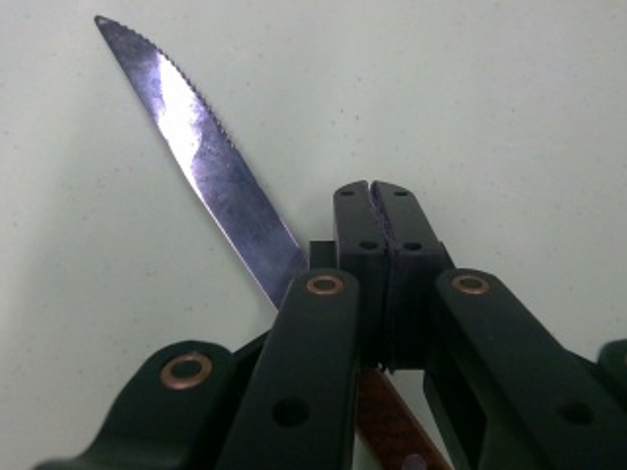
distance between the knife at (198, 155) and the surface at (118, 171) = 0.021 meters
the knife at (198, 155) depth from viewpoint = 0.117 meters
the surface at (55, 355) distance from lens = 0.109 meters
